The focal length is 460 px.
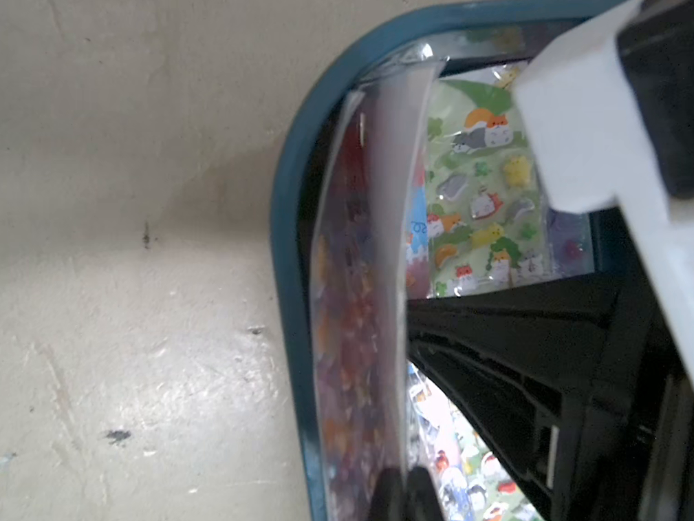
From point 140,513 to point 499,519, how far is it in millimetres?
147

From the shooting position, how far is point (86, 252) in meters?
0.162

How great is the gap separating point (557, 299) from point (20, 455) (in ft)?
0.594

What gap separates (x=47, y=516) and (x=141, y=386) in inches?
1.99

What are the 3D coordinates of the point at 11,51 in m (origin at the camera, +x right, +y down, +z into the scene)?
(-0.097, -0.058, 0.145)

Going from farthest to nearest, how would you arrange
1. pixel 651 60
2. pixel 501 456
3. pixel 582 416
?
pixel 501 456 → pixel 582 416 → pixel 651 60

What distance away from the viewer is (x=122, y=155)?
0.158 m

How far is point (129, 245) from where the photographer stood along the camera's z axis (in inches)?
6.46

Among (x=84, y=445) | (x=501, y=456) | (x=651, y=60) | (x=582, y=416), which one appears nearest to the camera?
(x=651, y=60)

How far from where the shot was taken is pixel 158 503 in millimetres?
187

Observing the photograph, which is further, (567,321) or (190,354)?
(190,354)

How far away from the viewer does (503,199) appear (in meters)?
0.184

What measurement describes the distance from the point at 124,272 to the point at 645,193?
0.510 ft

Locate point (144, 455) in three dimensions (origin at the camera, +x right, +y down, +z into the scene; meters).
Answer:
(-0.070, 0.064, 0.182)

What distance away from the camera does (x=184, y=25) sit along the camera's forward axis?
0.501ft

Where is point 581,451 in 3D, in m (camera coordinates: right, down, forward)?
(0.060, 0.045, 0.113)

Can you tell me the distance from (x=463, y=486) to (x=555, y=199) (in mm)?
159

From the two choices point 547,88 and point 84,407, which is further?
point 84,407

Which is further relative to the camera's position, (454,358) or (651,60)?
(454,358)

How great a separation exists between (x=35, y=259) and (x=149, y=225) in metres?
0.033

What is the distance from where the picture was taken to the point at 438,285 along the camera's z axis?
0.622ft

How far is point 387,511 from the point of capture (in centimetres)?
8.2

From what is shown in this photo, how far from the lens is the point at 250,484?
19.4 cm
